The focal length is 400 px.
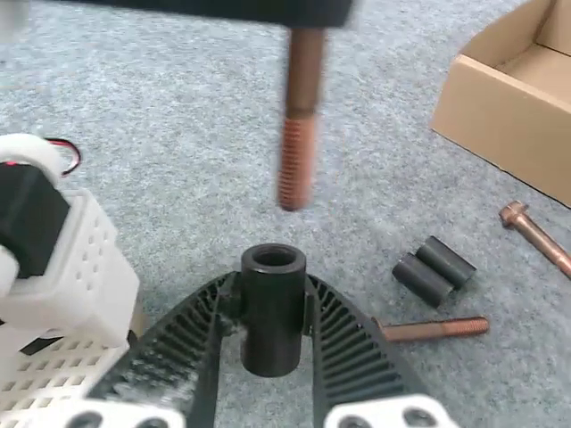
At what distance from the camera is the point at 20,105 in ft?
1.17

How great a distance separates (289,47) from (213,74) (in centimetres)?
32.0

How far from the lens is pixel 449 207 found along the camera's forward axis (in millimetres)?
289

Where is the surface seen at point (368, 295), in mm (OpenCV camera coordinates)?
(46, 51, 250)

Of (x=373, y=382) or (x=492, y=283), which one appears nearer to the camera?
(x=373, y=382)

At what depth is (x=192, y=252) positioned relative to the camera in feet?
0.88

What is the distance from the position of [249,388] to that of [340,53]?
0.32 meters

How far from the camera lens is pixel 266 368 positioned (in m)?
0.12

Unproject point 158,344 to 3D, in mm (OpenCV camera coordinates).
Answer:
(-31, 30, 91)

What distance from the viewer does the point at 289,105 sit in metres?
0.09

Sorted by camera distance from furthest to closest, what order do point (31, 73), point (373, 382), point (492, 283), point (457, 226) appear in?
point (31, 73) → point (457, 226) → point (492, 283) → point (373, 382)

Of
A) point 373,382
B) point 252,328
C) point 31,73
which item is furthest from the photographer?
point 31,73

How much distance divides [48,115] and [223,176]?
17.3cm

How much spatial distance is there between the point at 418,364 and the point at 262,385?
0.09 meters

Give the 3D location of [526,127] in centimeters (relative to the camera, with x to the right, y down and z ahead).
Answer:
(15.8, -5.9, 27.4)

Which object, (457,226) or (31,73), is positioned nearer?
(457,226)

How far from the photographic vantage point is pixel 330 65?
0.39 meters

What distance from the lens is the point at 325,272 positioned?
0.852 feet

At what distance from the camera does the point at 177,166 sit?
0.31 m

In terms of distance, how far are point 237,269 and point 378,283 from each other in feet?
0.30

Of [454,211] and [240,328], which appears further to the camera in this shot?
[454,211]

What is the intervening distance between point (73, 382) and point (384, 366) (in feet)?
0.56

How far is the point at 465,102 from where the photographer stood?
298mm
